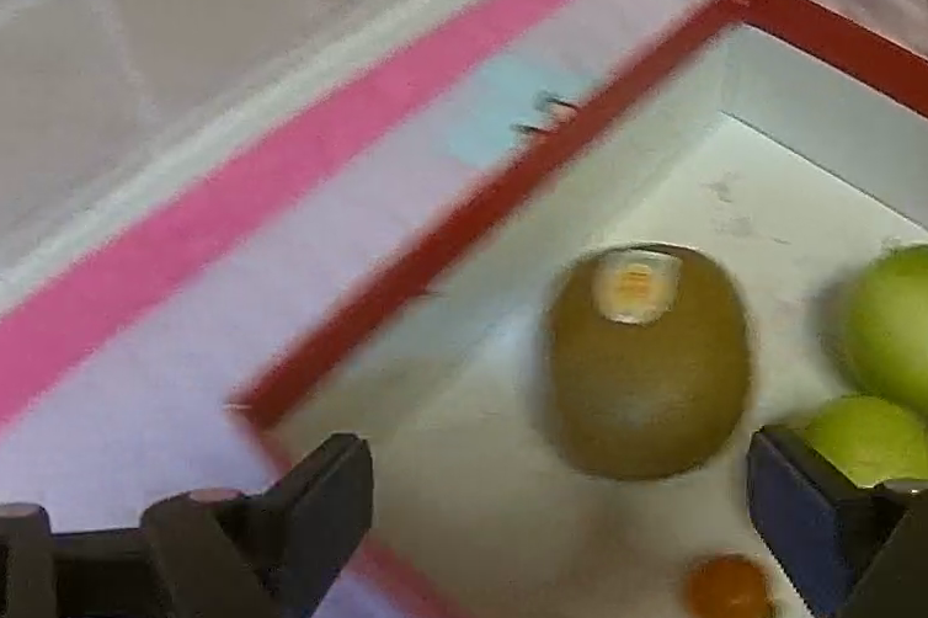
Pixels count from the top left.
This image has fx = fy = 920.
width of the sticker at pixel (635, 286) in scene (inches) = 0.8
the sticker at pixel (635, 286) camera depth (inches) = 9.5
